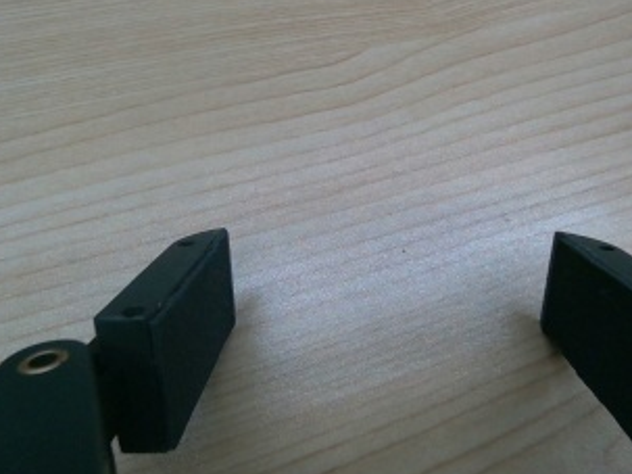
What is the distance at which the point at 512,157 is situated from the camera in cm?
12.6

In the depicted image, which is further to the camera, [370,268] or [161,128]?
[161,128]

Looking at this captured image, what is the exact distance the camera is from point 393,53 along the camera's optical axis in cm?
14.8

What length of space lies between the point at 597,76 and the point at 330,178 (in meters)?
0.095

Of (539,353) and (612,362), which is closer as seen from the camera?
(612,362)

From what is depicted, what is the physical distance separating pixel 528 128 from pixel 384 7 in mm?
69

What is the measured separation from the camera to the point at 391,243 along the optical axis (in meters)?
0.115

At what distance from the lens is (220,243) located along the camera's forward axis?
85 millimetres

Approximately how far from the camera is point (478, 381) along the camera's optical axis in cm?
9.9

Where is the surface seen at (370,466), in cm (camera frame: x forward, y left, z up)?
(9.2, -1.1, -4.7)

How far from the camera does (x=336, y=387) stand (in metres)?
0.100

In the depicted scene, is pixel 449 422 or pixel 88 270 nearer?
pixel 449 422

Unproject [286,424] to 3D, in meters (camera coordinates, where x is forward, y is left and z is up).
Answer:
(0.097, 0.006, -0.040)

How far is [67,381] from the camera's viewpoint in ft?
0.187

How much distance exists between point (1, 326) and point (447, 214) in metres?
0.112

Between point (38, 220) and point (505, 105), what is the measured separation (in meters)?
0.137

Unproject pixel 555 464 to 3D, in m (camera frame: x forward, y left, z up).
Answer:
(0.090, -0.050, -0.047)

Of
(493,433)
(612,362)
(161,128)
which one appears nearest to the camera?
(612,362)

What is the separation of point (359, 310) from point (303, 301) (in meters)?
0.014

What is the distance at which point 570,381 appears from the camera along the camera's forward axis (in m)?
0.097

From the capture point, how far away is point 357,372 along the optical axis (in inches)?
3.97

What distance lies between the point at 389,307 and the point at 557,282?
0.038 m

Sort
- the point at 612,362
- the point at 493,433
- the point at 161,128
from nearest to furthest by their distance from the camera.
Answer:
the point at 612,362, the point at 493,433, the point at 161,128
